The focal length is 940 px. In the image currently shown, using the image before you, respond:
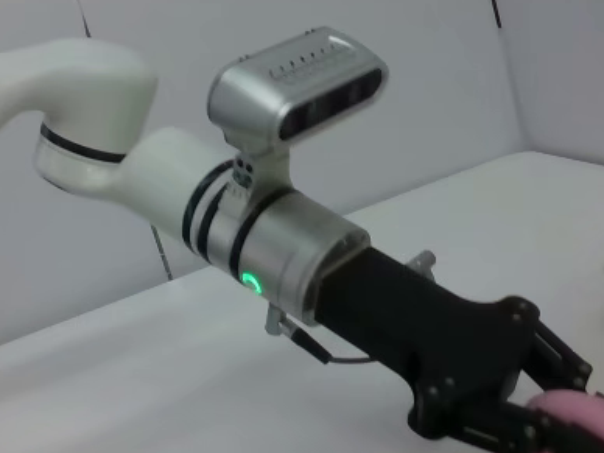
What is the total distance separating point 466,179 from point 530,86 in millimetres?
114

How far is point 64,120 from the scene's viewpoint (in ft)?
1.788

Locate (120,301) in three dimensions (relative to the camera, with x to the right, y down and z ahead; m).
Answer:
(-0.172, 0.071, 0.897)

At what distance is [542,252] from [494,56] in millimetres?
318

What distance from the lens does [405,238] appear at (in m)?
0.843

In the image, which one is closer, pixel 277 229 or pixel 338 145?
pixel 277 229

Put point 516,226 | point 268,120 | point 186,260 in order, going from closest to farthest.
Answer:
point 268,120, point 516,226, point 186,260

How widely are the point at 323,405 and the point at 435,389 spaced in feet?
0.587

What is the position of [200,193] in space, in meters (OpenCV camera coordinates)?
(-0.055, -0.018, 0.509)

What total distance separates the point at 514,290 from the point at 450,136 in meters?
0.338

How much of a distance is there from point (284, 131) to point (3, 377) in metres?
0.466

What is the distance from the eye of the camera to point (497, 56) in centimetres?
97.9

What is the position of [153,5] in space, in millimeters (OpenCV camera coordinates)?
(-137, -204, 861)

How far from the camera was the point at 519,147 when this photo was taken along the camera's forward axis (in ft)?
3.319

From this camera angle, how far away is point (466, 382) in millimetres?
420

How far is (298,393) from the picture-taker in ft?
2.023

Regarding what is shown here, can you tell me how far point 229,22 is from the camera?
2.910 feet

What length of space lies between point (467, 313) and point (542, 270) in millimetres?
271

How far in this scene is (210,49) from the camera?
2.912 feet

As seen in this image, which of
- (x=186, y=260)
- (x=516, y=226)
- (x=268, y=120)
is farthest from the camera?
(x=186, y=260)

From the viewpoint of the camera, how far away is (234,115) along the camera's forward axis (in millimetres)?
440

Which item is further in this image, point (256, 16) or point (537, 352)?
point (256, 16)

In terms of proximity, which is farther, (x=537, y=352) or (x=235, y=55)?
(x=235, y=55)
